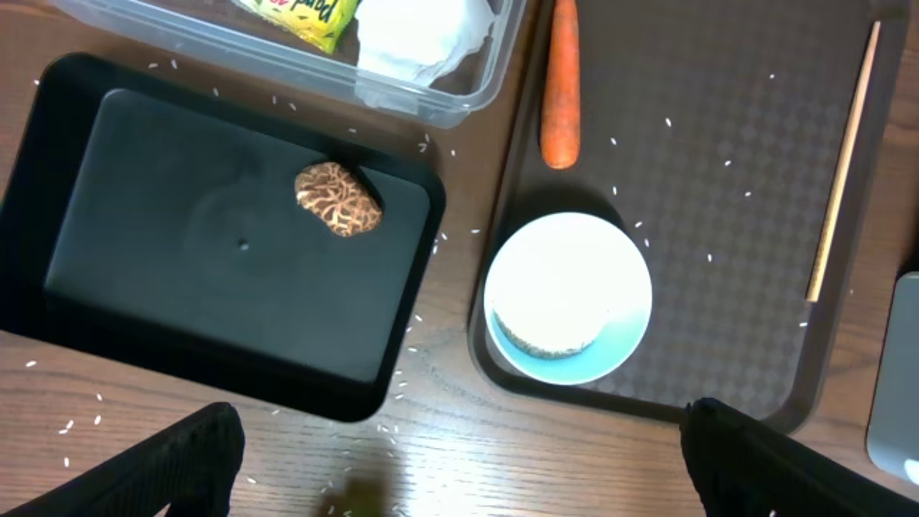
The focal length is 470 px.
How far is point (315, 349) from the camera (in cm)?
35.4
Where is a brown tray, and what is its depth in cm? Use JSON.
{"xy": [720, 78], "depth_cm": 37.7}
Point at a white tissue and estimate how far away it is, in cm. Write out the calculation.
Location: (420, 35)
Edges: (361, 43), (481, 43)
Apparent size = 481 - 361 = 120 px
Real size: about 8.7 cm
Distance from the camera = focal length * real size / apparent size = 470 * 8.7 / 120 = 34.1 cm
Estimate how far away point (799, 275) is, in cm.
39.0
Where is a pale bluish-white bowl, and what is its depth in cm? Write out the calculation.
Location: (579, 368)
Edges: (567, 213), (567, 384)
Apparent size = 384 - 213 = 171 px
Real size: about 12.0 cm
Distance from the camera = focal length * real size / apparent size = 470 * 12.0 / 171 = 33.0 cm
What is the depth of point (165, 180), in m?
0.339
